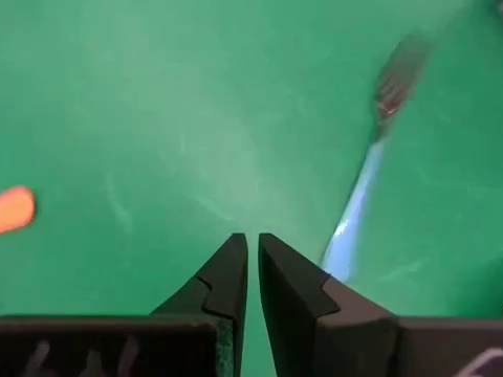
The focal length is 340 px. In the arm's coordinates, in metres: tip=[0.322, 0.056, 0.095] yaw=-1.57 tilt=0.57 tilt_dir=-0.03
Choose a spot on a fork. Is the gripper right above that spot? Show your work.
Fork: at (400, 72)
Going straight down, the gripper lands at: (235, 253)
Gap right in the picture ≈ 0.117 m
Gap up in the picture ≈ 0.125 m
Picture right, in the arm's axes = (cos(yaw), sin(yaw)) = (cos(-1.57), sin(-1.57)) = (0.001, -1.000)
Picture up, in the arm's axes = (-sin(yaw), cos(yaw)) = (1.000, 0.001)
Move = gap right * picture right + gap up * picture up = 0.117 * (0.001, -1.000) + 0.125 * (1.000, 0.001) = (0.125, -0.117) m
New position = tip + move = (0.322, 0.056) + (0.125, -0.117) = (0.447, -0.061) m
Length of the move = sqrt(0.125^2 + (-0.117)^2) = 0.171 m
Lined up (within 0.02 m)? 0.171 >= 0.02, so no
